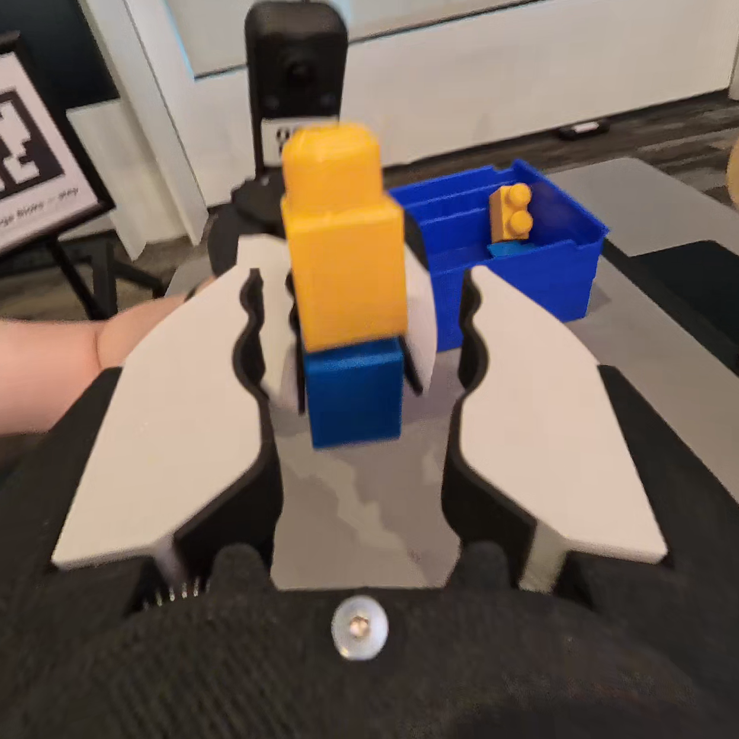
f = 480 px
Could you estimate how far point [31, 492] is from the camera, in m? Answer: 0.07
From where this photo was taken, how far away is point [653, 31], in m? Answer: 2.48
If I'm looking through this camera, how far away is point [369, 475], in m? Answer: 0.40
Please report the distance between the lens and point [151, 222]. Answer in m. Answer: 2.65
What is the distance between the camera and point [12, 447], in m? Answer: 1.66
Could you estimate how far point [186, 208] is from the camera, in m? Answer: 2.49
